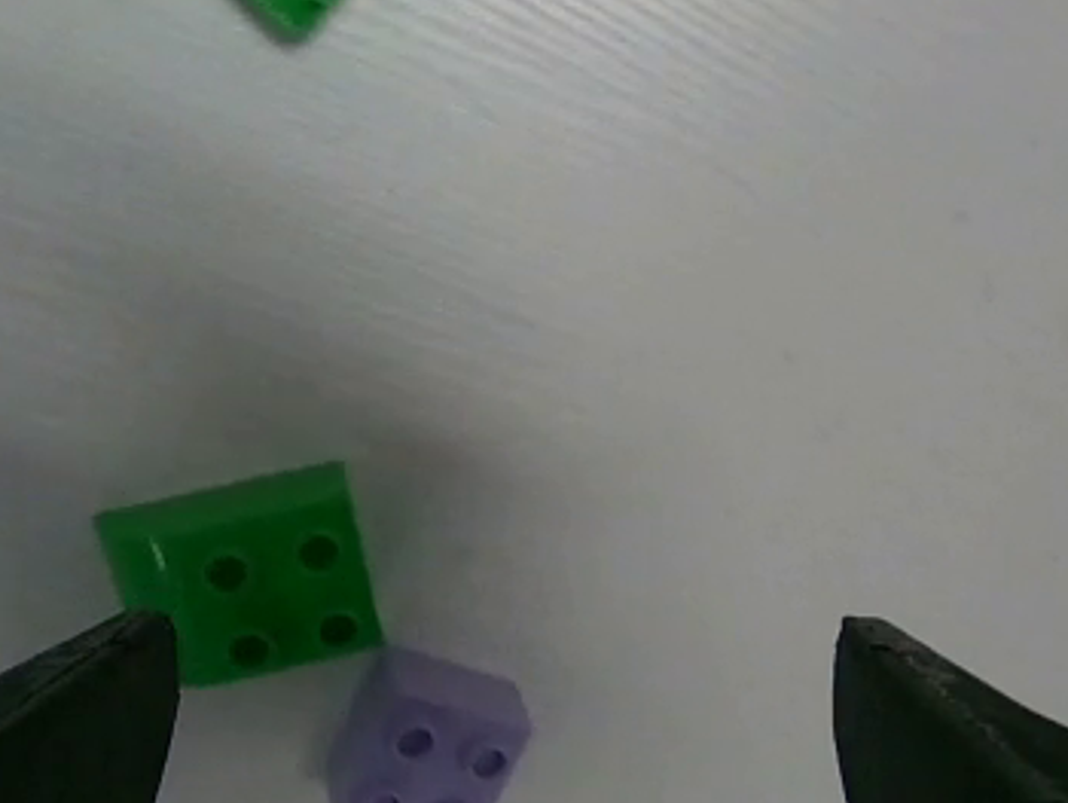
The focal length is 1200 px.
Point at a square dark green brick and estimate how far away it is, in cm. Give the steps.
Location: (254, 569)
Edges: (126, 605), (361, 553)
Apparent size = √((361 − 126)² + (605 − 553)²) = 241 px
Physical size ≈ 4.6 cm
Depth = focal length × physical size / apparent size = 1200 × 4.6 / 241 = 22.9 cm
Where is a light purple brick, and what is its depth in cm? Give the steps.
Location: (425, 755)
Edges: (347, 724), (510, 774)
Apparent size = √((510 − 347)² + (774 − 724)²) = 170 px
Physical size ≈ 3.4 cm
Depth = focal length × physical size / apparent size = 1200 × 3.4 / 170 = 24.0 cm
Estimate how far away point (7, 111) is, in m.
0.196
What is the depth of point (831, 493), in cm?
25.8
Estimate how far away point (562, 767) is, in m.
0.269
